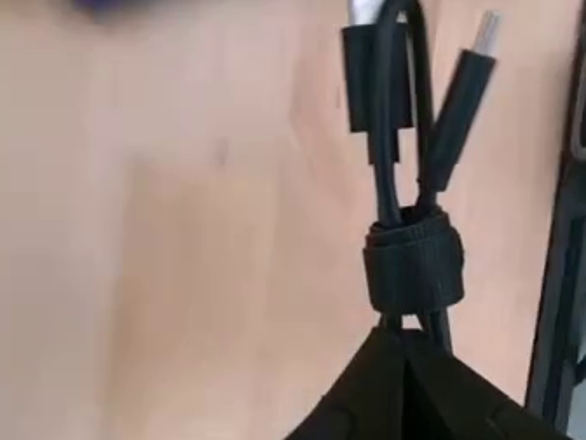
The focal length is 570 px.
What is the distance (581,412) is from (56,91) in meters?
0.219

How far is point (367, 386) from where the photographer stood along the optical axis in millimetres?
77

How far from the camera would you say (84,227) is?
6.85 inches

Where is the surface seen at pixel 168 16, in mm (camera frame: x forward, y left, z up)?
(179, 37, 61)

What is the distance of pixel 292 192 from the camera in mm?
186

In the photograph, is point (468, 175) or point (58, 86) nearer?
point (58, 86)

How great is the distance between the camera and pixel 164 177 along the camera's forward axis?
0.586 feet

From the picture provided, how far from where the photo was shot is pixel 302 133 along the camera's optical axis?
187 millimetres

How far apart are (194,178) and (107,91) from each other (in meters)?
0.035

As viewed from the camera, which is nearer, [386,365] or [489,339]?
[386,365]

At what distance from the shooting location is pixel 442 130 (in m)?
0.105

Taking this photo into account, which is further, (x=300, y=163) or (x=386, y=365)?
(x=300, y=163)

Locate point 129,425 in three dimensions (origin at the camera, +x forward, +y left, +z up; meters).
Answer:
(0.176, 0.050, -0.064)

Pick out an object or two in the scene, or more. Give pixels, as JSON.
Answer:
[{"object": "black USB cable", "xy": [407, 135]}]

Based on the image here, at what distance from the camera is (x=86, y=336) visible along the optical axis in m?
0.174

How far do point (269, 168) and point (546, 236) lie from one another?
0.108 metres

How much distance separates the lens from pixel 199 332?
0.180 metres

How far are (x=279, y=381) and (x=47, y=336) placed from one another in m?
0.072
